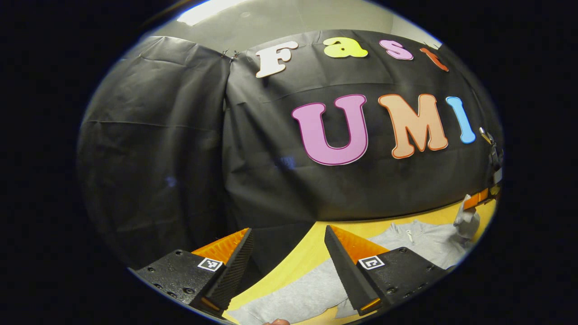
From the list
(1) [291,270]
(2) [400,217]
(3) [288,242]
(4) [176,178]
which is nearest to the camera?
(1) [291,270]

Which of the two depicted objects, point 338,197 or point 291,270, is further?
point 338,197

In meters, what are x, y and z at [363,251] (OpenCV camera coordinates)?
(0.056, 0.074, 0.080)

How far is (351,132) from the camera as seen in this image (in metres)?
0.538

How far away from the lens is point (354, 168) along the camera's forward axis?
55.7cm

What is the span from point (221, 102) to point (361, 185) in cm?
85.1

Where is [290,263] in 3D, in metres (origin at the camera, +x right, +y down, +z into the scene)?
(0.004, 0.370, 0.373)

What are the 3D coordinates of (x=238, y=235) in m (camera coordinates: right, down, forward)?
(-0.049, 0.077, 0.119)

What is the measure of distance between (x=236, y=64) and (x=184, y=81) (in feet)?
1.566

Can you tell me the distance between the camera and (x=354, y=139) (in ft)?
1.759

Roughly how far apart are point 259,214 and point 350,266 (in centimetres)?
68.4

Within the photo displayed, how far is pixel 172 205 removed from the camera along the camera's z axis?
0.368 meters

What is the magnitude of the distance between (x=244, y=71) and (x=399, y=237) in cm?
122.1

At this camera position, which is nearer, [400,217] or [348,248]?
[348,248]

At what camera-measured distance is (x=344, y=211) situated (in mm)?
611

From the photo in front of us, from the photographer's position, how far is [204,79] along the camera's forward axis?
530 millimetres

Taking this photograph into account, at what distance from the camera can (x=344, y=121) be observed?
0.549 meters

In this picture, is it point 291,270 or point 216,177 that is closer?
point 291,270

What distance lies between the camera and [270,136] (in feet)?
2.157

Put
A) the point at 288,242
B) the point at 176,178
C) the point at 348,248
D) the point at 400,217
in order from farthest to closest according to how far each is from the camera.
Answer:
the point at 288,242 > the point at 400,217 > the point at 176,178 > the point at 348,248

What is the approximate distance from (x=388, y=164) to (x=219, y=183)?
771mm

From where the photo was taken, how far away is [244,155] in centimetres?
69.0

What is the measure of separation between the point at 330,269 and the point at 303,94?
2.565 ft
